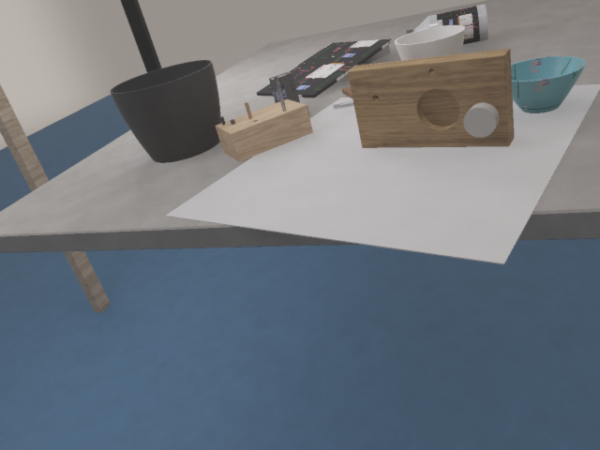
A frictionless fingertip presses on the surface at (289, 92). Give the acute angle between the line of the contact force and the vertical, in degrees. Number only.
90
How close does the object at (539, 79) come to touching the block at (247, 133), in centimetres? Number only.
25
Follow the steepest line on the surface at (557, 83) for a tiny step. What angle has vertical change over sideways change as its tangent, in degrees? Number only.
65
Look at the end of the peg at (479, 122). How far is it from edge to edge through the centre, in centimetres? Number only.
3
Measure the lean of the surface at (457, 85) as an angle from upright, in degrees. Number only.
0
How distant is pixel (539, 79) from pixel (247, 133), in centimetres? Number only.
38
